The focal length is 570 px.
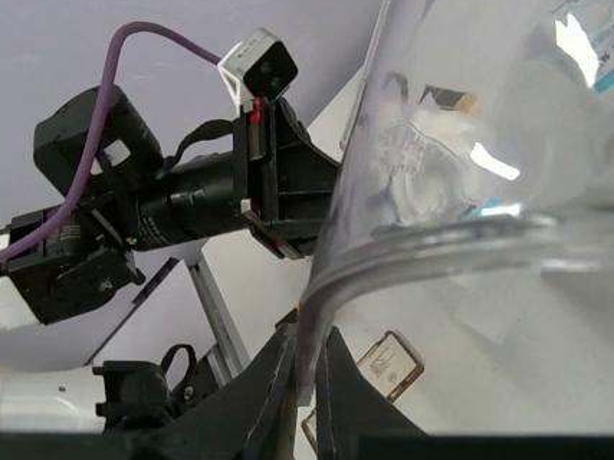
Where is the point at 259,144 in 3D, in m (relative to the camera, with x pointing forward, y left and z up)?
(0.370, 0.030, 0.054)

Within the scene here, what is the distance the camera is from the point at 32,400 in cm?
48.8

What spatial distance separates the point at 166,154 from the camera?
29.89 inches

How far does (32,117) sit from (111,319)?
0.33m

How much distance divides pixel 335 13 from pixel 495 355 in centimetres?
50.2

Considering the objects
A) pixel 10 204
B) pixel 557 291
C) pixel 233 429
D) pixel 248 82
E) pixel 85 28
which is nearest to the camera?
pixel 233 429

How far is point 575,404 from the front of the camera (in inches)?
15.28

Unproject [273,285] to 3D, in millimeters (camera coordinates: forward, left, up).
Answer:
(677, 39, -67)

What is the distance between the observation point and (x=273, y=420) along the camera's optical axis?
0.09 meters

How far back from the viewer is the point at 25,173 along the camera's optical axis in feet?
2.30

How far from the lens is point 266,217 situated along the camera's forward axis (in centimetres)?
35.8

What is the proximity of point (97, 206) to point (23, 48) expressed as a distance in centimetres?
34.8

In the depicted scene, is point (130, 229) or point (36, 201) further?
point (36, 201)

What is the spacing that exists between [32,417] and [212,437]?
485mm

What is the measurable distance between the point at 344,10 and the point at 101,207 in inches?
19.27

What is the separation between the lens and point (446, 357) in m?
0.48

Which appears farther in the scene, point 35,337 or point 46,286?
point 35,337

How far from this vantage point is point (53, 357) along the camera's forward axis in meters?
0.86

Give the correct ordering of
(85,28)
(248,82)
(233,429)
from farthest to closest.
(85,28) > (248,82) > (233,429)

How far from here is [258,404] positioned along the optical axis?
0.301 feet

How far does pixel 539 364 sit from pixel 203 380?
41.0 centimetres

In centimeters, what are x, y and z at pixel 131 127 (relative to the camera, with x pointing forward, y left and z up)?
(36.9, 11.1, 6.5)

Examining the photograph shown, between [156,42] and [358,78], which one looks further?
[358,78]
